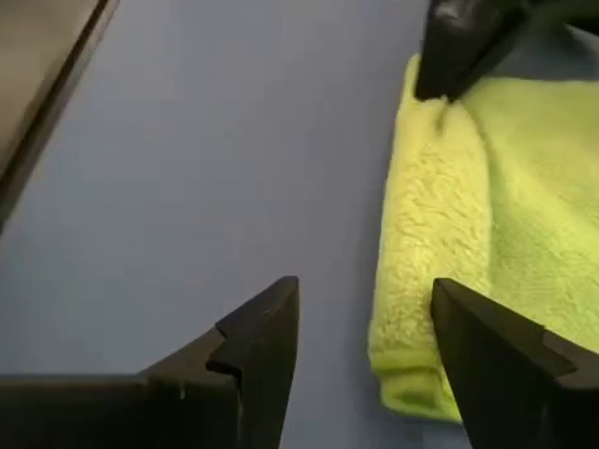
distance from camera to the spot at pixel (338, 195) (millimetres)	179
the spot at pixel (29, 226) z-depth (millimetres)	174
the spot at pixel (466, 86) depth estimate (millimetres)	185
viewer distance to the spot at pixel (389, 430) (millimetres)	120
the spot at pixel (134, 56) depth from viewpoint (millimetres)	254
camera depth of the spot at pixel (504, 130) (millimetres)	192
